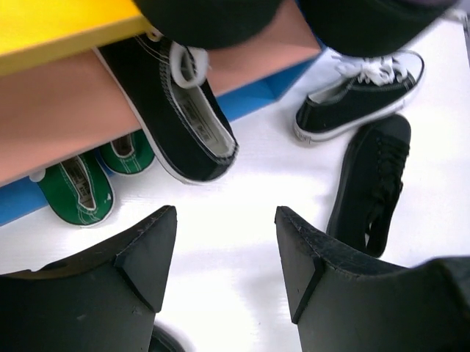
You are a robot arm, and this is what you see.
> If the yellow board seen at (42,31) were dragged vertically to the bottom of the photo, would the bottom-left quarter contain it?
yes
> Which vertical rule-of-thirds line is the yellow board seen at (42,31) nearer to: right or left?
left
